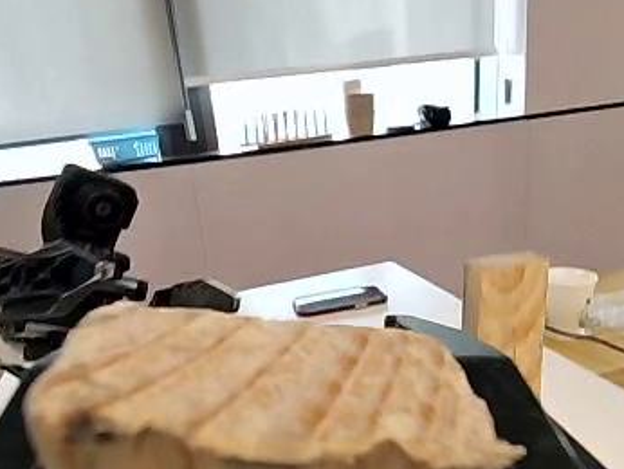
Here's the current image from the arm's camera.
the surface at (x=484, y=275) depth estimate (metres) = 0.29
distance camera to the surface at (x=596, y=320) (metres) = 0.82
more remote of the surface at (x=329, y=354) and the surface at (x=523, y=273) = surface at (x=523, y=273)
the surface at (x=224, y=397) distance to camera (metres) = 0.06
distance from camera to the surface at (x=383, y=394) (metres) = 0.06
